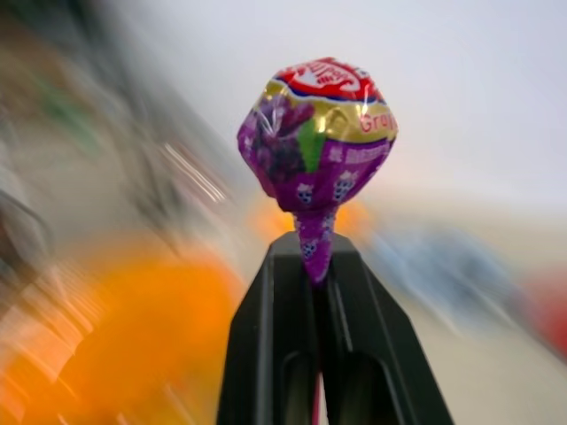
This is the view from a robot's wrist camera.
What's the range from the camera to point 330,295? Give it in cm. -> Somewhere near 6.6 cm.
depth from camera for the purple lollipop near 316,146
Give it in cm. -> Depth: 6.3 cm.
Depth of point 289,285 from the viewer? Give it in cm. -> 6.8 cm, roughly.
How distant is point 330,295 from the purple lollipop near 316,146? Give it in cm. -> About 2.8 cm apart.
